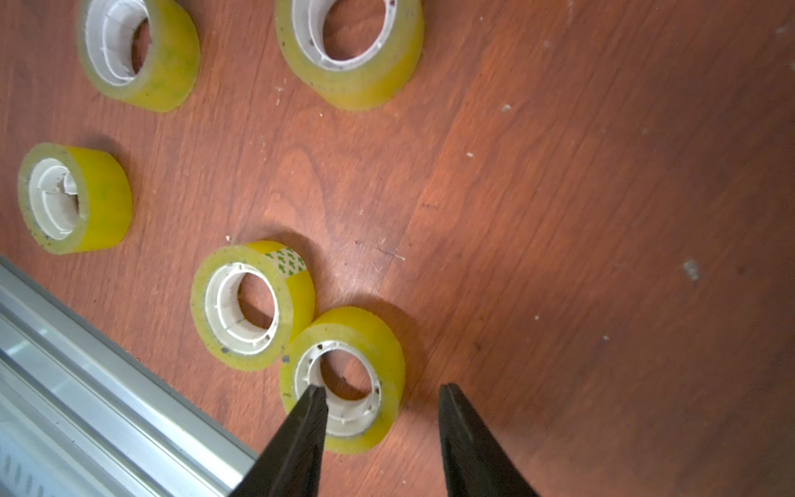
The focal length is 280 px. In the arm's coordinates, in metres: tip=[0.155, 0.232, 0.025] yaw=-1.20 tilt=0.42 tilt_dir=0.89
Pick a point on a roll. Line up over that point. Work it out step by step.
Roll: pixel (352, 330)
Where the gripper would land: (391, 398)
Offset right in the image ≈ -0.015 m
Offset up in the image ≈ 0.023 m
Image right, in the arm's axes = (cos(yaw), sin(yaw)) = (cos(-1.20), sin(-1.20)) = (0.362, -0.932)
Image up, in the arm's axes = (-sin(yaw), cos(yaw)) = (0.932, 0.362)
Move = offset right × image right + offset up × image up = -0.015 × (0.362, -0.932) + 0.023 × (0.932, 0.362) = (0.016, 0.022) m
Target = tip + move = (0.155, 0.232) + (0.016, 0.022) = (0.171, 0.254) m
Length of the move = √(0.016² + 0.022²) = 0.027 m
Lined up already (within 0.02 m)? 0.027 ≥ 0.02, so no
